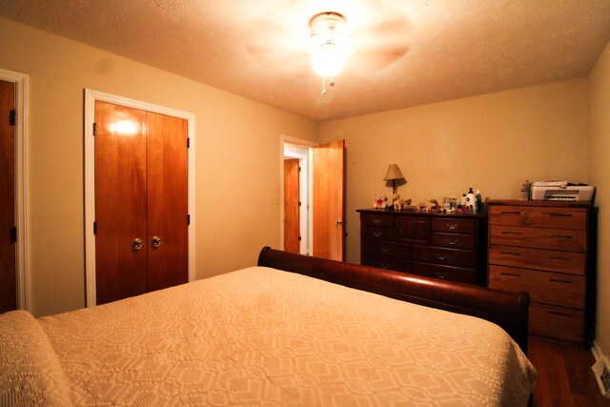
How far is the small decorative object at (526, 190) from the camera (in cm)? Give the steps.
Edges: (527, 179), (526, 200)
True span ~ 21.3 cm
Span in pixels = sqrt((527 - 526)**2 + (200 - 179)**2) = 21 px
Focal length ~ 280 px
Distance = focal length * true span / span in pixels = 280 * 21.3 / 21 = 284.0 cm
